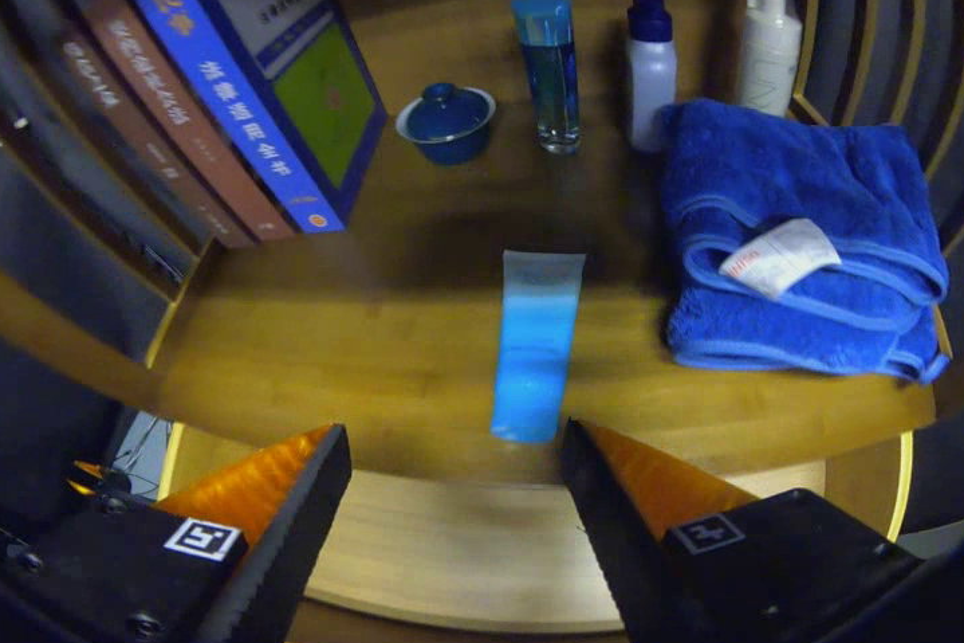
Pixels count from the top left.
Which vertical line of a 3x3 composition grid lies farther from the blue towel at (x=764, y=168): left or right?
(A) left
(B) right
=> (A) left
If you guide a person sharing the camera's view toward the blue towel at (x=764, y=168) by clock directions, with 12 straight ahead, is it closer to 9 o'clock or 3 o'clock?
(A) 3 o'clock
(B) 9 o'clock
=> (A) 3 o'clock
